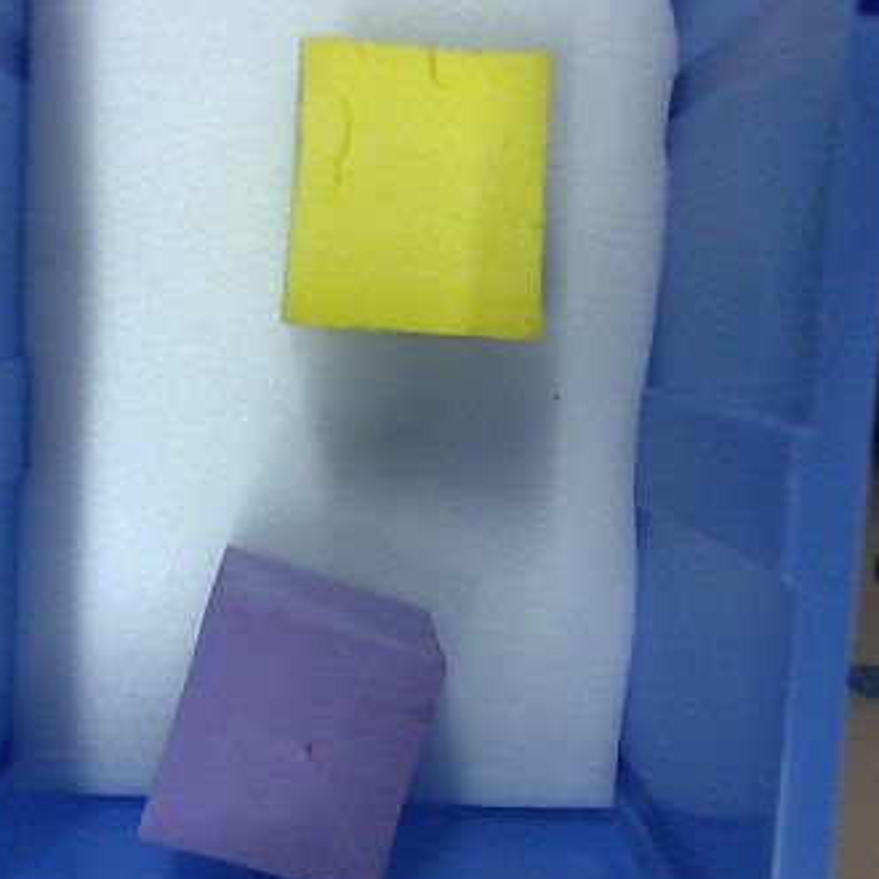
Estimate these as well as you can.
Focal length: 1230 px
Find the distance between the purple block at (299, 717) and the camera. Roughly is fine. approx. 29 cm
What depth does the camera see the yellow block at (419, 185) at? Roughly is fine. approx. 27 cm
How wide does the hand have to open to take the yellow block at (419, 185)? Roughly is fine. approx. 6 cm
